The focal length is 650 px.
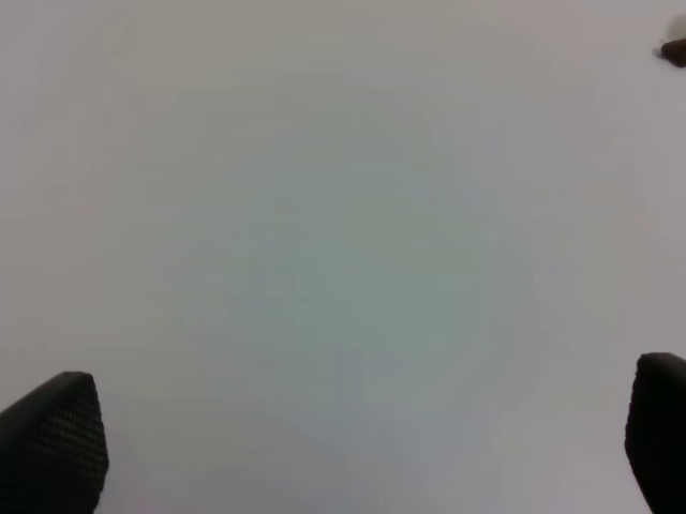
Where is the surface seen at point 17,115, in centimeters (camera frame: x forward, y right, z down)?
(46.4, -23.1, -10.1)

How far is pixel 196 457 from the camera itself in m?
0.352

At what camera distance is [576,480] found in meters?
0.363

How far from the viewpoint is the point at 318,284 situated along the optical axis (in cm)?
41.4

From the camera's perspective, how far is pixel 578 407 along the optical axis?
38.6 centimetres

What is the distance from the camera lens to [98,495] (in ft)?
0.381

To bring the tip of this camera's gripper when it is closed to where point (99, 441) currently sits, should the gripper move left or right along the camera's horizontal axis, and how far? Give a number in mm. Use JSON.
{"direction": "left", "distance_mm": 49}

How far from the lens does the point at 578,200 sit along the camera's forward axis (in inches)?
18.39

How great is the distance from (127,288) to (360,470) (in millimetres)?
177

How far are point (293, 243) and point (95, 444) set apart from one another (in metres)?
0.313

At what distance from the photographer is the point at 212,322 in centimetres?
39.4

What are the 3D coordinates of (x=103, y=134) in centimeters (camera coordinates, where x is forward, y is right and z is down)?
(46.2, -17.0, -8.7)

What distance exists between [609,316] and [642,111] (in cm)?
19.3

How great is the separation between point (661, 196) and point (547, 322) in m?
0.146

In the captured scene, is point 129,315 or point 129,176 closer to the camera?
point 129,315

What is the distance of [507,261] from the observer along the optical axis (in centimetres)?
43.6

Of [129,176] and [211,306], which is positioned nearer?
[211,306]

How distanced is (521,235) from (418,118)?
122mm

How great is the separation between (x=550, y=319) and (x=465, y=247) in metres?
0.071

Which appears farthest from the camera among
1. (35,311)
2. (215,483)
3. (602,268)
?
(602,268)

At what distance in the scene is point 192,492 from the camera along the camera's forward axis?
1.127 feet

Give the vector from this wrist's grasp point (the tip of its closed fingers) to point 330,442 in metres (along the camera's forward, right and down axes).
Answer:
(0.243, -0.012, 0.074)

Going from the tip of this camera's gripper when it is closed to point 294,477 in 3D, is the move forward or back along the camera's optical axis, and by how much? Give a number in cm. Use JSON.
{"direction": "forward", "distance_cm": 23.1}

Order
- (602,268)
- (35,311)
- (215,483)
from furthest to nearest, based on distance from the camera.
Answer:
(602,268) > (35,311) > (215,483)

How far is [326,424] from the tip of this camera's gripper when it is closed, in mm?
257

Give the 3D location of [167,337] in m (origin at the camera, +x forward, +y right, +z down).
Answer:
(0.387, -0.105, 0.047)

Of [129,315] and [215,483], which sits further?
[129,315]
